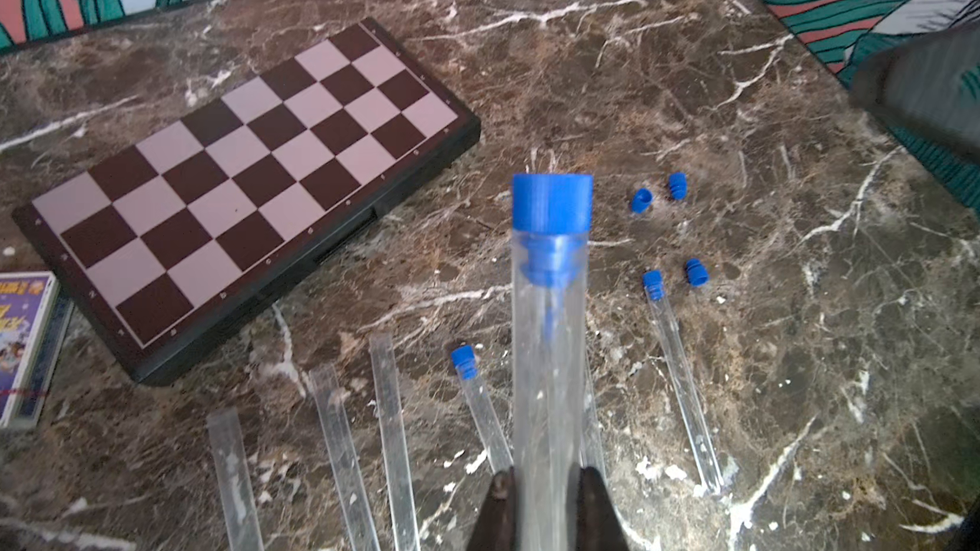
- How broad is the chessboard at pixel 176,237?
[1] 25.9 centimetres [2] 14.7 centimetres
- 2
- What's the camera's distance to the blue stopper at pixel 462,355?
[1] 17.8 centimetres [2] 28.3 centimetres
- 2
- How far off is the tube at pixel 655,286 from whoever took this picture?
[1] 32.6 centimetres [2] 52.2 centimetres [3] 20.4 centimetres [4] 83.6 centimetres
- 1
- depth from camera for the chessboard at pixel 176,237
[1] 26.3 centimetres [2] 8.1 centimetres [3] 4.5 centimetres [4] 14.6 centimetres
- 1
